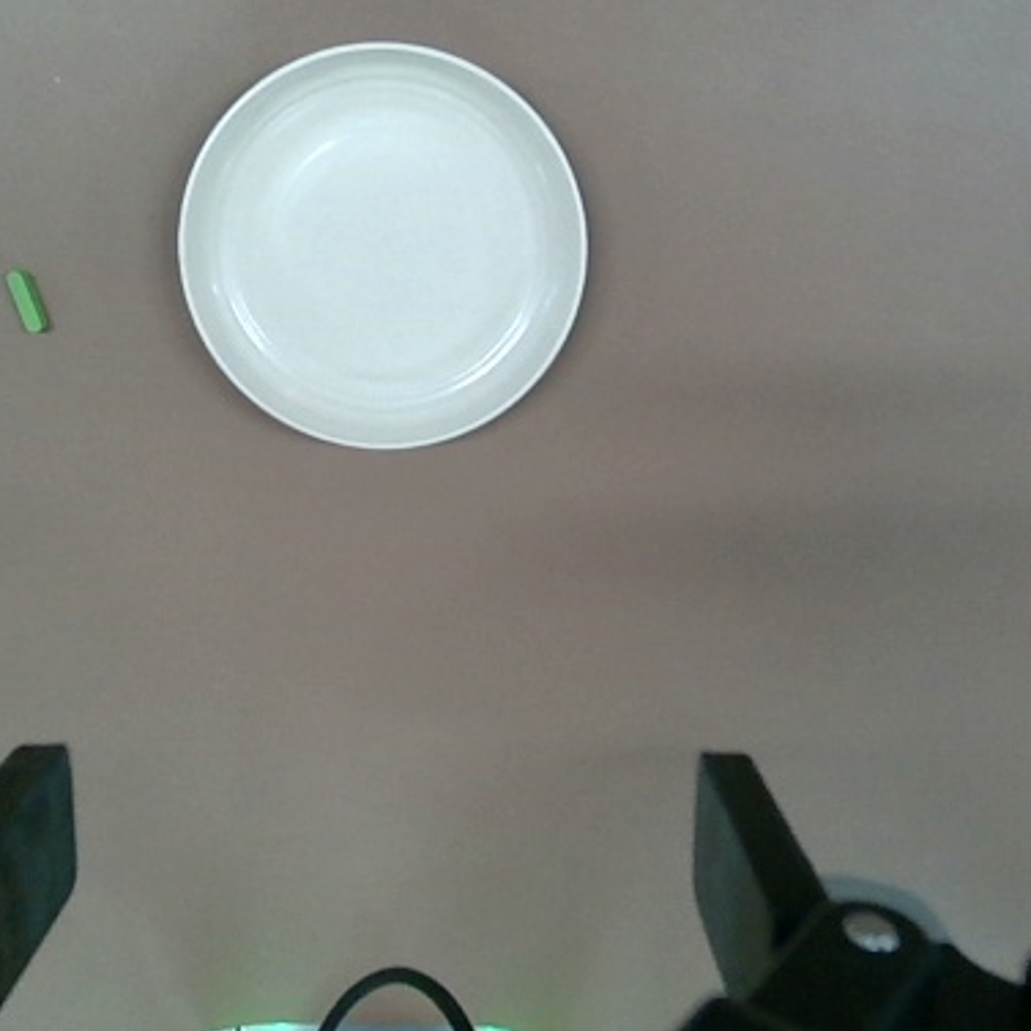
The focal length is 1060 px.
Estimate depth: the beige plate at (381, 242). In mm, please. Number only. 536
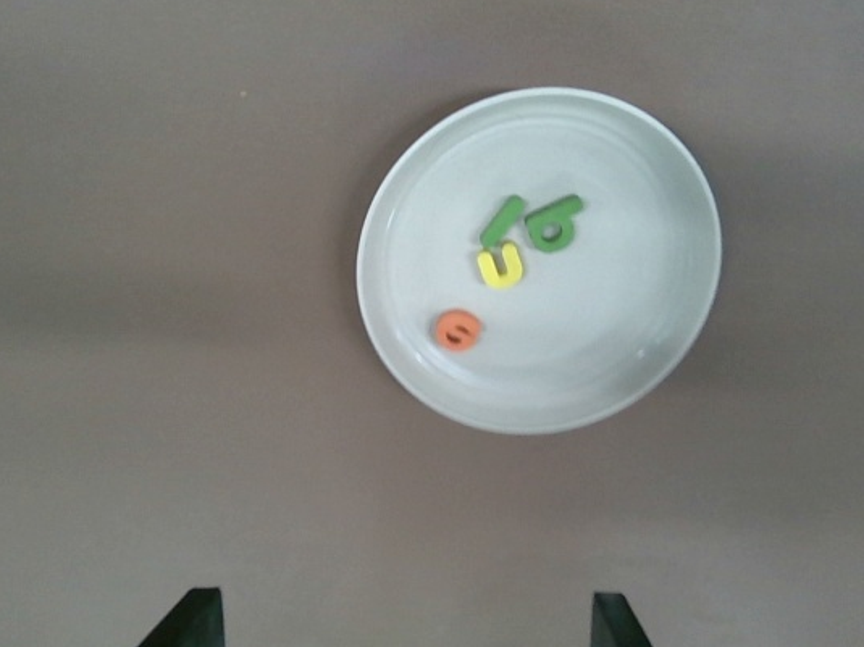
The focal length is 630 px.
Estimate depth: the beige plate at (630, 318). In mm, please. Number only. 374
